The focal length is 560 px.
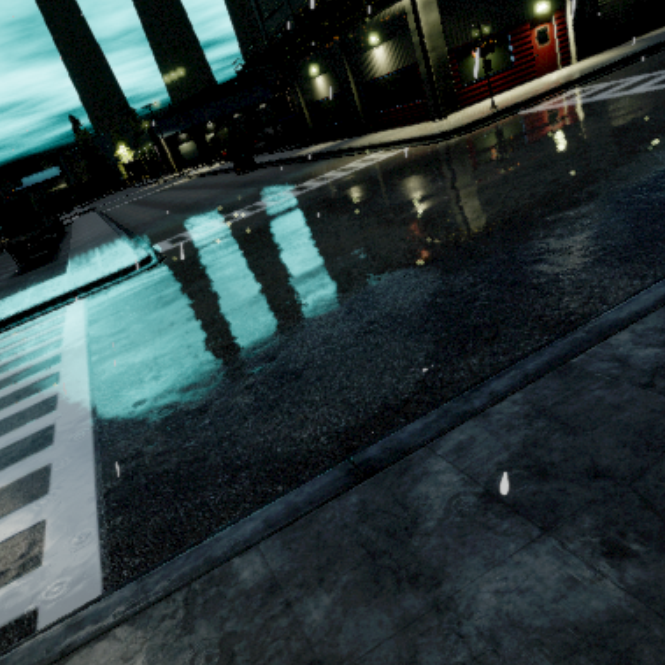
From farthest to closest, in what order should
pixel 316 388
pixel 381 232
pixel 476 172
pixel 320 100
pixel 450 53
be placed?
pixel 320 100
pixel 450 53
pixel 476 172
pixel 381 232
pixel 316 388

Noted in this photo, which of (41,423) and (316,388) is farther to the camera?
(41,423)

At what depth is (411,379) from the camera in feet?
18.4

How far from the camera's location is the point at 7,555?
17.0ft

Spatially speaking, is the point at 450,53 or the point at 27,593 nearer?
the point at 27,593

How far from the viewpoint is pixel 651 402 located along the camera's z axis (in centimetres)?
359

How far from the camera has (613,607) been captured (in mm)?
2358

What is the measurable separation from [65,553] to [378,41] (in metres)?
29.6

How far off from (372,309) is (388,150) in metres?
18.7

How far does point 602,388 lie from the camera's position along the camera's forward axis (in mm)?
3917

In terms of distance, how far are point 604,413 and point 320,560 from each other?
2.12 metres

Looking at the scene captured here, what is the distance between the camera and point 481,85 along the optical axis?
90.2 feet

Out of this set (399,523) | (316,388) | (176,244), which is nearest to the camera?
(399,523)

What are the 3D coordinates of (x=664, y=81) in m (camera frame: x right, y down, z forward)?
(9.57, -7.10, 16.84)

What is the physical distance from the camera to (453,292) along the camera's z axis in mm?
7419

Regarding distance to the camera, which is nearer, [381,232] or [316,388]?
[316,388]

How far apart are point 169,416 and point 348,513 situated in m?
3.87

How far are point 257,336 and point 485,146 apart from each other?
1174 cm

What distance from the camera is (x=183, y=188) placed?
53787mm

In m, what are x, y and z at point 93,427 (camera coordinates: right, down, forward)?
(-3.12, 1.28, 7.43)

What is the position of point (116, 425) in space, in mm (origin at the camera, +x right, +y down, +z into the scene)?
(-2745, 1220, 7213)

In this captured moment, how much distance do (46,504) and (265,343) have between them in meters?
3.47

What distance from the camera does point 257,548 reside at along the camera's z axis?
3.62 m
